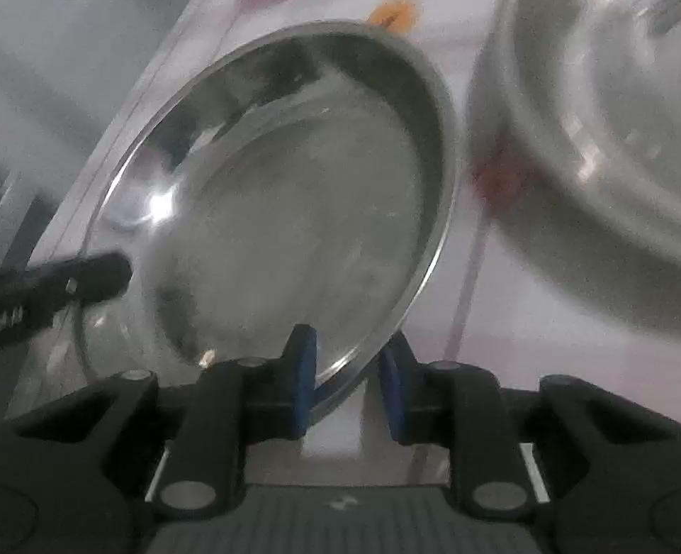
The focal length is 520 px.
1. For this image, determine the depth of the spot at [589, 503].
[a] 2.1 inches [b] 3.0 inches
[a] 2.1 inches
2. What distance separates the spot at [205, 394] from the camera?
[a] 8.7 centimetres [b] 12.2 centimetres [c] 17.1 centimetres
[a] 8.7 centimetres
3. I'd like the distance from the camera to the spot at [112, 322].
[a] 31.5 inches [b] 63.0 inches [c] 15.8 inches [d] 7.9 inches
[d] 7.9 inches
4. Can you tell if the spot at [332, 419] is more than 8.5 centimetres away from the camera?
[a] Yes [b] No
[a] Yes
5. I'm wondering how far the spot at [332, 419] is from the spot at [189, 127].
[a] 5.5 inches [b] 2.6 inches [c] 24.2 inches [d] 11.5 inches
[a] 5.5 inches
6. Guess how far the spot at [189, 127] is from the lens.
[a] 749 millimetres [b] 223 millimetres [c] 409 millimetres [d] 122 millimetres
[b] 223 millimetres
